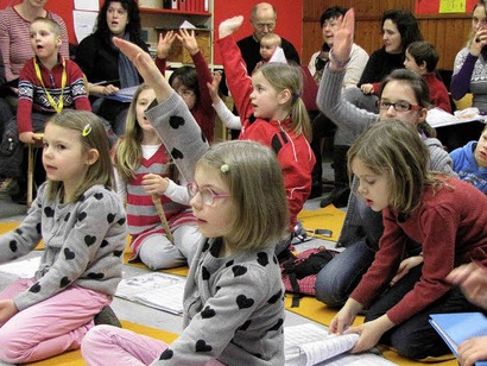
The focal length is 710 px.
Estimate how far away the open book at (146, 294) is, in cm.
278.9
